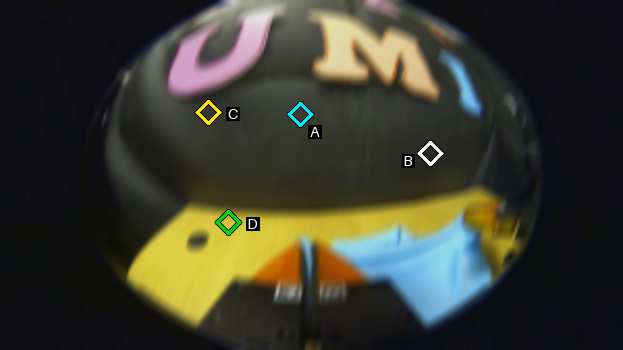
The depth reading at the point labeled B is 295 millimetres.
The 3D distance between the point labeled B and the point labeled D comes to 506 millimetres.
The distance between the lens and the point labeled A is 254 millimetres.
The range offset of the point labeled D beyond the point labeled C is 64 millimetres.
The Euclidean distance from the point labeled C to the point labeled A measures 187 millimetres.
